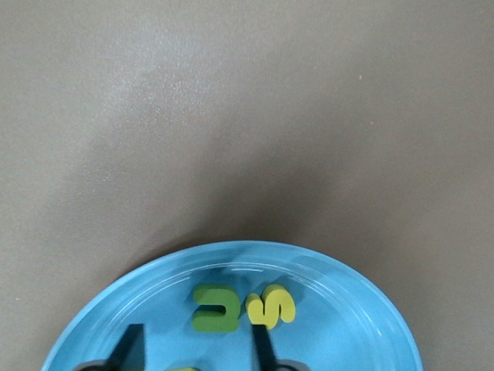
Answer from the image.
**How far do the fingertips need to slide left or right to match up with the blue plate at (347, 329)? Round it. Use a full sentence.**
The side offset from the fingertips to the blue plate at (347, 329) works out to 8 cm to the right.

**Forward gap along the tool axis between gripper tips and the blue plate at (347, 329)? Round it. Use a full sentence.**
Along the gripper's pointing direction, the blue plate at (347, 329) lies ahead of the fingertips by 2 cm.

